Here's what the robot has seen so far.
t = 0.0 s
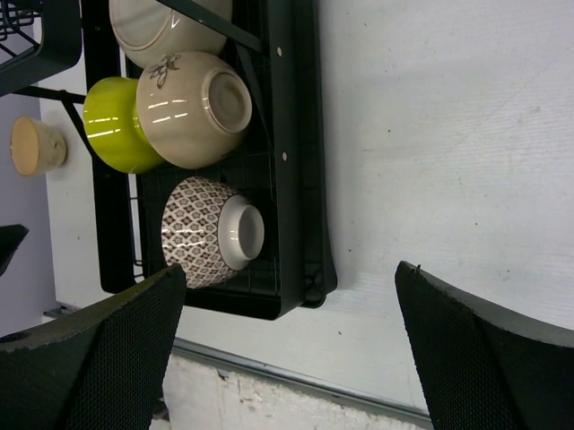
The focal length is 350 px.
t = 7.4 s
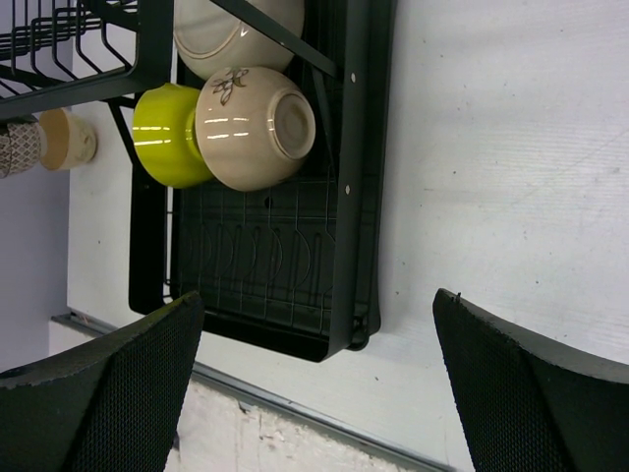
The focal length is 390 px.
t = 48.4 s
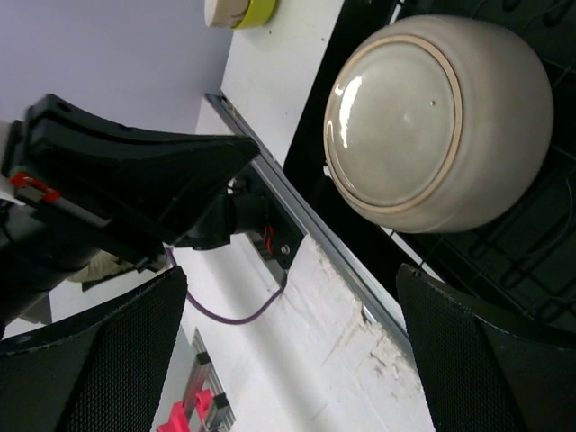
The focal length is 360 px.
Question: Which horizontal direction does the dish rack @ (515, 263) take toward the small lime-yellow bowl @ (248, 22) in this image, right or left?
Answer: left

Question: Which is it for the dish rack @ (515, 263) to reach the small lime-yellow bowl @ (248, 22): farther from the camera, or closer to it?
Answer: farther

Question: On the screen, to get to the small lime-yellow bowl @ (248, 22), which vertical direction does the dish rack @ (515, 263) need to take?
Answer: up

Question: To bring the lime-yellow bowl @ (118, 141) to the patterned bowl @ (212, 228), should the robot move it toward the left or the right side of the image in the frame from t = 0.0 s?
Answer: right

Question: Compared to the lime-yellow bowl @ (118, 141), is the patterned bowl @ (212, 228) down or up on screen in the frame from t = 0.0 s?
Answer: down

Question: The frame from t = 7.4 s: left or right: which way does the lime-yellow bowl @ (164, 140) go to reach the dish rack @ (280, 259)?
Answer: right

